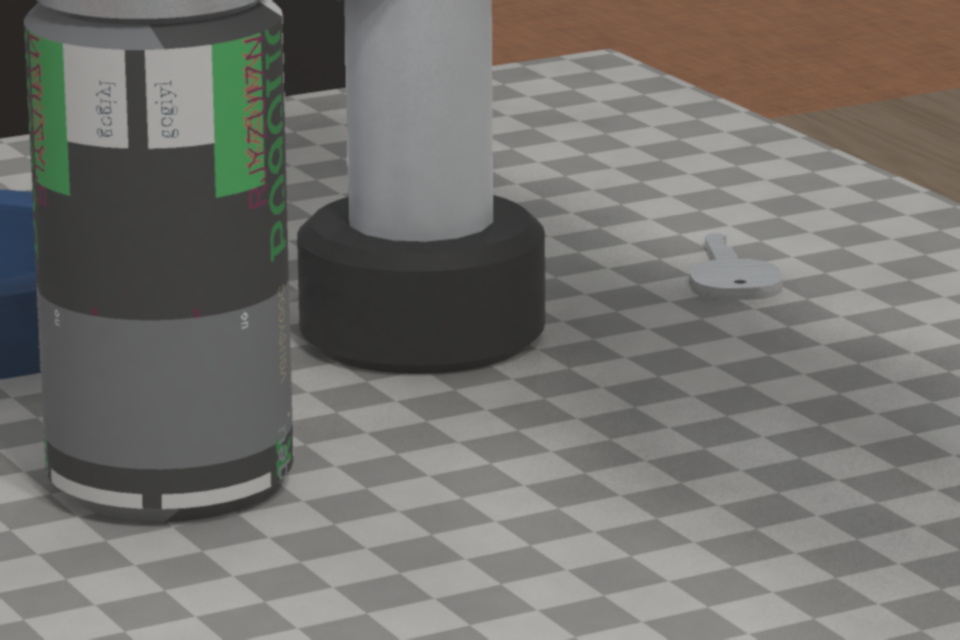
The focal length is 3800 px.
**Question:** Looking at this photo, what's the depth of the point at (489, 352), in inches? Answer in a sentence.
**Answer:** The point at (489, 352) appears at a camera distance of 41.2 in.

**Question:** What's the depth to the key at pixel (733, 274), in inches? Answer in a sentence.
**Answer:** From the viewpoint of this photo, the key at pixel (733, 274) is 43.9 in away.

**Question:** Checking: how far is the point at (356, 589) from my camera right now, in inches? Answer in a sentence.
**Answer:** Along the camera's viewing axis, the point at (356, 589) is 35.6 in out.

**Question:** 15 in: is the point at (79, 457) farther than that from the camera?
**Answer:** Yes.

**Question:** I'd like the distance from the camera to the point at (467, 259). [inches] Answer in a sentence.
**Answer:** In this image, the depth of the point at (467, 259) is roughly 40.8 in.

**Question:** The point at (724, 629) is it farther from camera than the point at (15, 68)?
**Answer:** No.

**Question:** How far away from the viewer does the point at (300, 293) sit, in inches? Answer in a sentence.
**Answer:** From where the picture was taken, the point at (300, 293) is about 41.9 in away.

